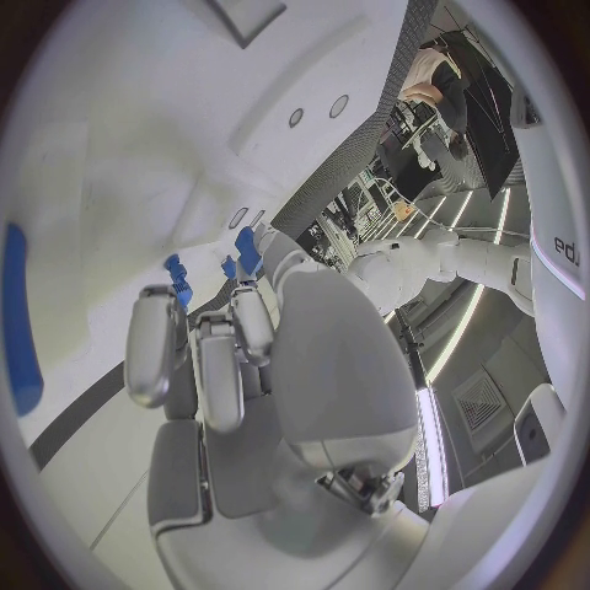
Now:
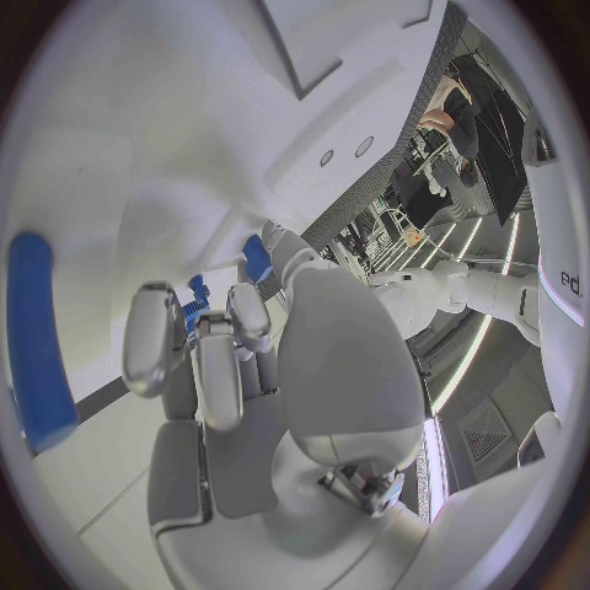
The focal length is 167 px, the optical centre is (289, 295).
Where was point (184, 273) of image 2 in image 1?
[158, 253]
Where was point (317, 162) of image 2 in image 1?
[286, 123]
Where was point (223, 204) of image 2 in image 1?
[186, 176]
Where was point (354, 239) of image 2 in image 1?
[343, 213]
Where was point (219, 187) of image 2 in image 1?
[180, 158]
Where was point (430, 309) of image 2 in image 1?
[420, 277]
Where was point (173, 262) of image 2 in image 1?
[145, 242]
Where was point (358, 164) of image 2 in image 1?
[334, 126]
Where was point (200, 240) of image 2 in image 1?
[169, 216]
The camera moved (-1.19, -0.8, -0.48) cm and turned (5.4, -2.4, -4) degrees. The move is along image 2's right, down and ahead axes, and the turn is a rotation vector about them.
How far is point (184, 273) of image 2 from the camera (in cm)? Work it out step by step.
Same point in image 1: (158, 253)
Lens distortion: too large to triangulate
Estimated depth ≈ 10.7 cm
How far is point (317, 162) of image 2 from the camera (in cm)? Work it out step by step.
Same point in image 1: (286, 123)
Lens distortion: too large to triangulate
Estimated depth ≈ 10.2 cm
